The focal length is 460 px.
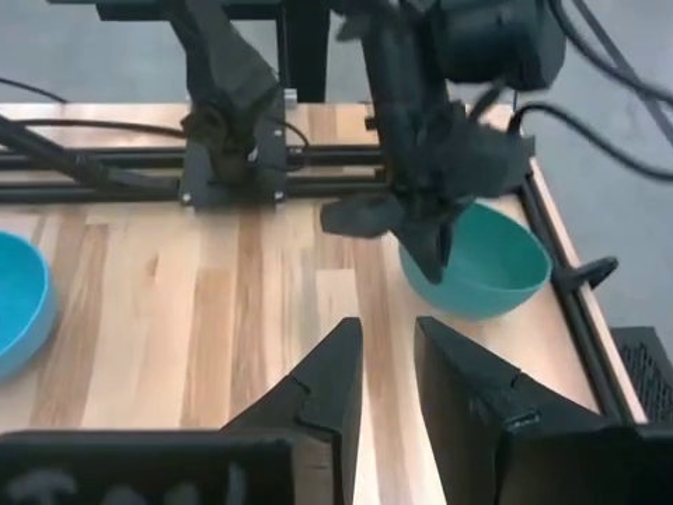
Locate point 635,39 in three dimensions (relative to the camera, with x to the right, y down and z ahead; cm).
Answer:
(167.9, -119.1, 251.3)

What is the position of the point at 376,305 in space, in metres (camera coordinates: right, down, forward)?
(0.043, 0.057, 0.494)

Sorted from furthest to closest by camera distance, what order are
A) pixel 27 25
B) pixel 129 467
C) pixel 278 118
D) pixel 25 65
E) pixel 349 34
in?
1. pixel 27 25
2. pixel 25 65
3. pixel 278 118
4. pixel 349 34
5. pixel 129 467

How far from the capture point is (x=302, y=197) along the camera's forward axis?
1.871 feet

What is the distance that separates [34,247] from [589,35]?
2955 millimetres

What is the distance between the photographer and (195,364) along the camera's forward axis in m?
0.446

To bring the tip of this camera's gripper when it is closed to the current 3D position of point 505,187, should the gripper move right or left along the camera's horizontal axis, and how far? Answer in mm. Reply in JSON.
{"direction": "right", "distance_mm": 107}

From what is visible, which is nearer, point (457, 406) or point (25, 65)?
point (457, 406)

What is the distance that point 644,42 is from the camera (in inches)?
98.42

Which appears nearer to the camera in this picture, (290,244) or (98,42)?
(290,244)

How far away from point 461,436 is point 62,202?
1.919ft

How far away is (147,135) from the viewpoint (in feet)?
1.993

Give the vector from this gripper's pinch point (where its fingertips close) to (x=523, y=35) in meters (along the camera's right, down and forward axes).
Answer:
(0.096, -0.145, 0.153)

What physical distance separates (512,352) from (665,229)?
5.470 ft

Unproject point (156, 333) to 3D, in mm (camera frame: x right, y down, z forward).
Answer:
(-182, 81, 462)

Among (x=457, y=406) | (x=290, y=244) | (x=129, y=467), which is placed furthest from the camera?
(x=290, y=244)

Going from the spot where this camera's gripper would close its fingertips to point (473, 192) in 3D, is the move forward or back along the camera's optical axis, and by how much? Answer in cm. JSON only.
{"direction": "forward", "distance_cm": 22.4}

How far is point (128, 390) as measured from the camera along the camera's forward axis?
0.428m

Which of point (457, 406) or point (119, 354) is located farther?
point (119, 354)

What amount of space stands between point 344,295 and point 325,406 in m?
0.432

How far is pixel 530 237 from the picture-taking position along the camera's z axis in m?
0.465

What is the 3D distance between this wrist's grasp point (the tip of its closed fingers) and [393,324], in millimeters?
381

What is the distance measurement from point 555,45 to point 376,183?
31.7 centimetres

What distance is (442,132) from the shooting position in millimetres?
323

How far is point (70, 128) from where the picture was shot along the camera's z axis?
608mm

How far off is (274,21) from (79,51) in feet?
5.456

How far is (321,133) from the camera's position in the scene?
0.634 metres
